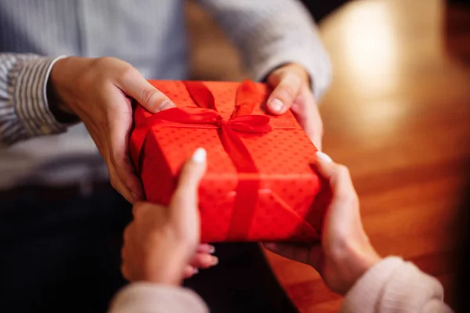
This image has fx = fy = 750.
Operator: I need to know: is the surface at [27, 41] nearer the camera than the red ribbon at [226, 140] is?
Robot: Nope.
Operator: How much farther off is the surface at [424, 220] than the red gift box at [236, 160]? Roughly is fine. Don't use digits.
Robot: Twenty-three centimetres.
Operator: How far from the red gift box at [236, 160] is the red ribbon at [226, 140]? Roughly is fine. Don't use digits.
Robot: Three centimetres.
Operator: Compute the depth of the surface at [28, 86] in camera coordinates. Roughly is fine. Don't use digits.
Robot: Eighty-seven centimetres.
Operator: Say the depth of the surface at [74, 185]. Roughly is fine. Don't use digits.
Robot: One hundred five centimetres.
